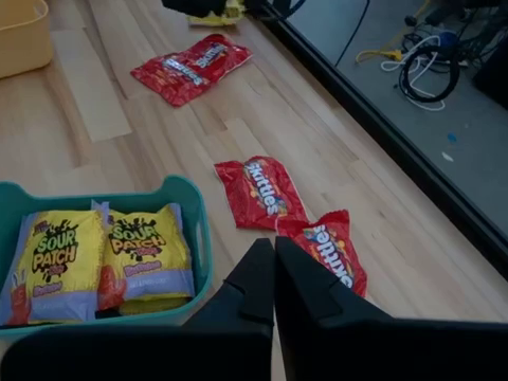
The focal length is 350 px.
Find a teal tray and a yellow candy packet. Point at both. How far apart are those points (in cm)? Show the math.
Teal tray: at (2, 202), depth: about 24.0 cm
Yellow candy packet: at (146, 270), depth: about 23.0 cm
Difference in the image plane: about 11.3 cm
Depth difference = 24.0 - 23.0 = 1.0 cm
Total distance = sqrt(difference in the image plane^2 + depth difference^2) = sqrt(11.3^2 + 1.0^2) = 11.3 cm
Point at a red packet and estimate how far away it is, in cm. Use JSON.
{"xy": [179, 74], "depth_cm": 40.8}
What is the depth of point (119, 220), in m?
0.251
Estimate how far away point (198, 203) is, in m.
0.250
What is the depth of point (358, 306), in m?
0.063
